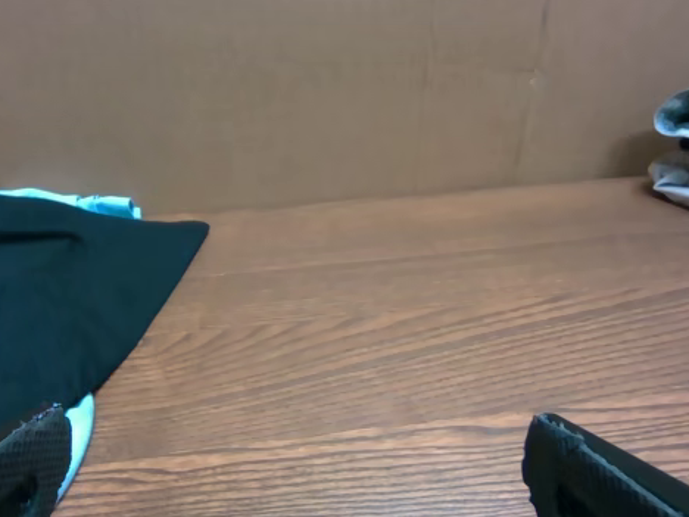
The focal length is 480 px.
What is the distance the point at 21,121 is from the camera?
1.622 feet

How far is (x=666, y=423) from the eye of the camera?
32.1 centimetres

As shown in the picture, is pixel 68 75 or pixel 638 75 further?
pixel 638 75

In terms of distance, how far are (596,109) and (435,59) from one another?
0.24 metres

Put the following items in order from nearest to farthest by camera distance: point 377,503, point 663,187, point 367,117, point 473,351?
point 377,503
point 473,351
point 367,117
point 663,187

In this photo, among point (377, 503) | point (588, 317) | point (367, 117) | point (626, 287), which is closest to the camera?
point (377, 503)

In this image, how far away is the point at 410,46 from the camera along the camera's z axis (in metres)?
0.55

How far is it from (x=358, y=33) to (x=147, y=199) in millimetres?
314

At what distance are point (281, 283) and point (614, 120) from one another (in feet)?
1.67

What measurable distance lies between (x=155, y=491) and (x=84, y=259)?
278 millimetres

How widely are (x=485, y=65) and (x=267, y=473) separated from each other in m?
0.51

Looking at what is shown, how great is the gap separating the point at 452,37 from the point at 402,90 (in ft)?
0.26

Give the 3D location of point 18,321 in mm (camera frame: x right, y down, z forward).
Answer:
(-266, 52, 364)

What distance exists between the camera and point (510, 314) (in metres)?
0.42

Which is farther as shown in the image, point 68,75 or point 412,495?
point 68,75

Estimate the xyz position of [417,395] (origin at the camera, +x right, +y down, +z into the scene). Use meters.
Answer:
(0.049, 0.095, 0.335)

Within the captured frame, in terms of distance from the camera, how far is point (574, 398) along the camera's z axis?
33.7 cm

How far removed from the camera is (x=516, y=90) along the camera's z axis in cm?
60.9

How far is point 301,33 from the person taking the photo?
20.20 inches

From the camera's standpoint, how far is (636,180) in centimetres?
69.4

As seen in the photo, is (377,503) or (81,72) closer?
(377,503)

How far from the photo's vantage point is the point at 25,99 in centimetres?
48.4

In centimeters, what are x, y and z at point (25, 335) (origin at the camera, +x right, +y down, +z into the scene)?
(-25.1, 6.0, 35.2)
